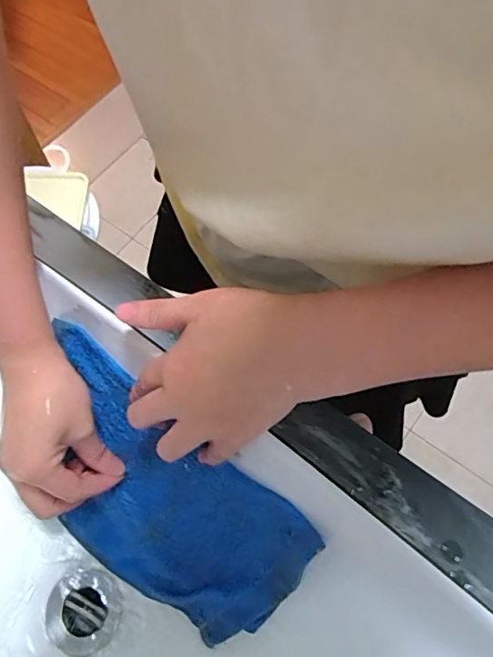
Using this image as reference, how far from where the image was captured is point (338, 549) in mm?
312

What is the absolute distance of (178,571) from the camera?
0.37m

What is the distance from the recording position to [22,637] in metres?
0.37

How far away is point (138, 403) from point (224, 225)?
0.12 m

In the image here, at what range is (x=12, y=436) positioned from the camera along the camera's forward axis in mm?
343

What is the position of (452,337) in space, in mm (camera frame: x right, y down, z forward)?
(96, 5, 245)

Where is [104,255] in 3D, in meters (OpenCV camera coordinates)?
(-0.129, -0.066, 0.471)

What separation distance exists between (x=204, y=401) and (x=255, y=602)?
0.510 feet

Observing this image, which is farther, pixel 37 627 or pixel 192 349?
pixel 37 627

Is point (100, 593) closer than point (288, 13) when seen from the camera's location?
No

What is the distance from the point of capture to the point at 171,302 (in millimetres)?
306

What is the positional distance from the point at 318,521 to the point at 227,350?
12.5 centimetres

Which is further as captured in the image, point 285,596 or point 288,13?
point 285,596

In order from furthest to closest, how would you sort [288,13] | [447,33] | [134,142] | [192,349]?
[134,142]
[192,349]
[288,13]
[447,33]

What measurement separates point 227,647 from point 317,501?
13.8 cm

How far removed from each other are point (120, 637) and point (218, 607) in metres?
0.08

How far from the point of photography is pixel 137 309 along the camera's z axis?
0.31 meters

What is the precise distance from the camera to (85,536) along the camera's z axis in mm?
395

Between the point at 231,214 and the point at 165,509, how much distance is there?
0.22 meters

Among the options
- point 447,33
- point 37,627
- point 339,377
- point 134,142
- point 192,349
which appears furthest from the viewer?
point 134,142

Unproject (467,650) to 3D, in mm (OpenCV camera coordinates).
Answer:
(124, 181, 292)

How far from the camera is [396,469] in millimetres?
376

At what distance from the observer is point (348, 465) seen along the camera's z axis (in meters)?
0.38
